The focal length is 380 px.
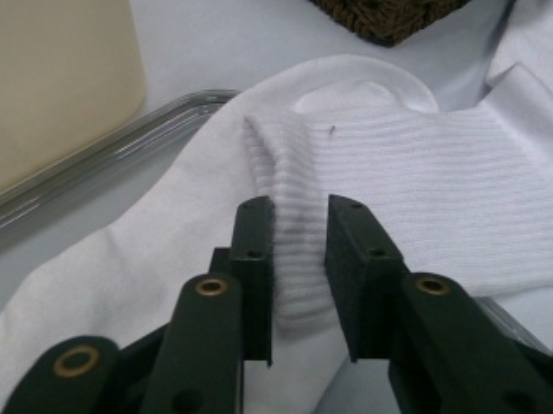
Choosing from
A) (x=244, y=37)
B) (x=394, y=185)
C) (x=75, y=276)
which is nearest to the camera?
(x=75, y=276)

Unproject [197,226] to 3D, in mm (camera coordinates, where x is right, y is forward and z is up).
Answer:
(-22, 102, -5)

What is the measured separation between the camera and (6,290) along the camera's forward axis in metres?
0.12

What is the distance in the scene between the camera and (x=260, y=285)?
73 mm

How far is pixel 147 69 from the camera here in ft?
0.55

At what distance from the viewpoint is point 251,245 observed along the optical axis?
0.251ft

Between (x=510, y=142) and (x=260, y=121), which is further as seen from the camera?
(x=510, y=142)

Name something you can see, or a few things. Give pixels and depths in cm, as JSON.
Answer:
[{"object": "thick cuff", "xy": [299, 259], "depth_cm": 9.1}]

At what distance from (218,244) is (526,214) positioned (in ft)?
0.35

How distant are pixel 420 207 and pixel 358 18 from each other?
0.358ft

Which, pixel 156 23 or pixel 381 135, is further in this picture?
pixel 156 23

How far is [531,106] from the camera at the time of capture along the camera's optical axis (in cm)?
14.2

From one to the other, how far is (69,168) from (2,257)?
37 millimetres

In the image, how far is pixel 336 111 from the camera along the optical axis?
0.415 feet

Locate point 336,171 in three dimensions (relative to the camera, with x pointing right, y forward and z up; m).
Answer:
(0.017, 0.109, 0.010)

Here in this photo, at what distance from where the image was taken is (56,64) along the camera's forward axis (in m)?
0.11

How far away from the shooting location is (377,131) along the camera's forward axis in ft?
0.41

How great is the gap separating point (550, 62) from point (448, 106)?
6.1 centimetres
